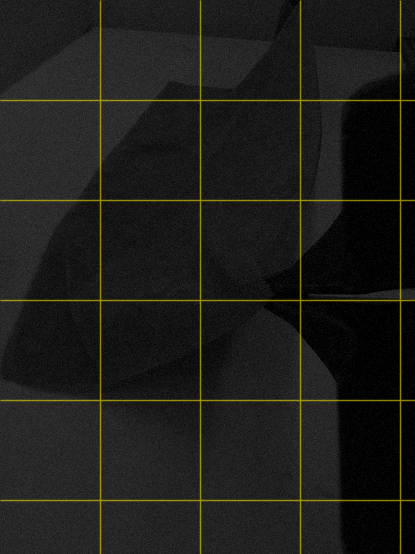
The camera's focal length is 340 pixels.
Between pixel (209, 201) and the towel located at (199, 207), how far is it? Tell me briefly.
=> The distance is about 1.4 cm.
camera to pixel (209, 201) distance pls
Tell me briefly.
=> Estimated at 36.4 cm.
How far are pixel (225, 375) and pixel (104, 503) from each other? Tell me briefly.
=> It's about 11.4 cm.
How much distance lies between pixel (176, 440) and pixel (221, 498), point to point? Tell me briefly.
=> The distance is about 4.6 cm.
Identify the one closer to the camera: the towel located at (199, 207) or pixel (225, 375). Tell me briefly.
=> Pixel (225, 375) is in front.
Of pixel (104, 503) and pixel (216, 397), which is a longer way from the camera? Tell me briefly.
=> It's pixel (216, 397).
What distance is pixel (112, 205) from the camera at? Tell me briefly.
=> Close to 36.8 cm.
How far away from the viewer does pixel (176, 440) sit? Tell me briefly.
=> Its depth is about 23.3 cm.
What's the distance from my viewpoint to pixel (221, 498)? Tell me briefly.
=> Around 21.2 cm.
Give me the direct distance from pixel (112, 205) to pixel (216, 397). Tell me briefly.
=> Roughly 23.2 cm in a straight line.
